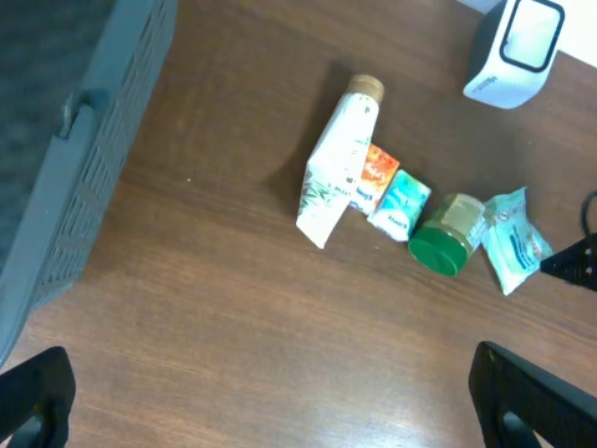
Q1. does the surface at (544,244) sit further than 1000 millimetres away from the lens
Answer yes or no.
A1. no

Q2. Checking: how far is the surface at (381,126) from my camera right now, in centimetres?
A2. approximately 54.3 centimetres

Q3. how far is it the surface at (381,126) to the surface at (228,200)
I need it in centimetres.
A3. approximately 22.8 centimetres

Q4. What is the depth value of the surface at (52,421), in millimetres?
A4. approximately 85 millimetres

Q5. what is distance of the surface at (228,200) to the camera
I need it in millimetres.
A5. approximately 474 millimetres

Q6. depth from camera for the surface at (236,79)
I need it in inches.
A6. approximately 19.6 inches

